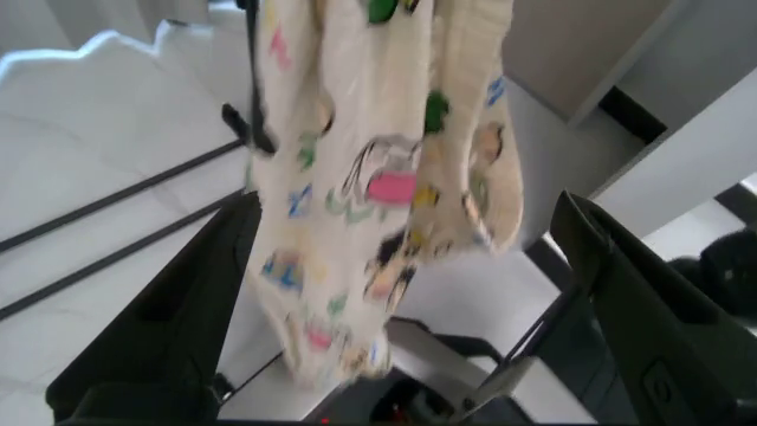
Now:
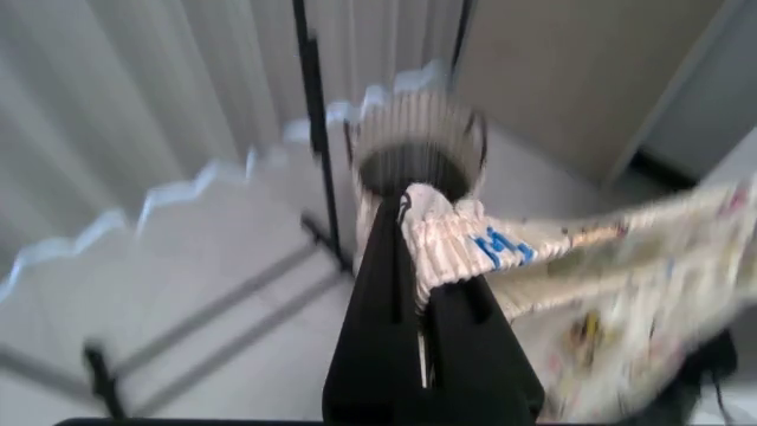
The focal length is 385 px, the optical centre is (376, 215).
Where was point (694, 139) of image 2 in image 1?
[673, 81]
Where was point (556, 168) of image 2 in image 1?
[524, 98]
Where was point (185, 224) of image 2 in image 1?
[62, 97]
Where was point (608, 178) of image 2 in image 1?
[577, 114]
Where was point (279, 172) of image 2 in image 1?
[201, 52]
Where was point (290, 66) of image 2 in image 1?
out of view
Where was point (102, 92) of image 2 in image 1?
out of view
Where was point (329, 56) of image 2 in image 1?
out of view
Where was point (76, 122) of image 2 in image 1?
out of view
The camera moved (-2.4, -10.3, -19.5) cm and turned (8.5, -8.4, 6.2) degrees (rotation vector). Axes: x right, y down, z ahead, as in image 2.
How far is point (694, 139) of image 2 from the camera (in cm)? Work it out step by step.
Same point in image 1: (673, 81)
Lens distortion: small
Without the rotation = (673, 81) rotated by (-8.5, 8.4, -6.2) degrees = (741, 93)
Disparity in x = 741 − 694 = 47 px
Pixels from centre = 741 − 376 = 365 px
Depth = (focal length × move right − pixels from centre × move ahead) ÷ disparity = (385 × (-2.4) − 365 × (-19.5)) ÷ 47 = (-924 − (-7117.5)) ÷ 47 = 6193.5 ÷ 47 = 131.8 cm
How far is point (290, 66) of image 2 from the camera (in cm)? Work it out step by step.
Same point in image 1: out of view, so can't triangulate
Estimated depth ≈ 137.9 cm
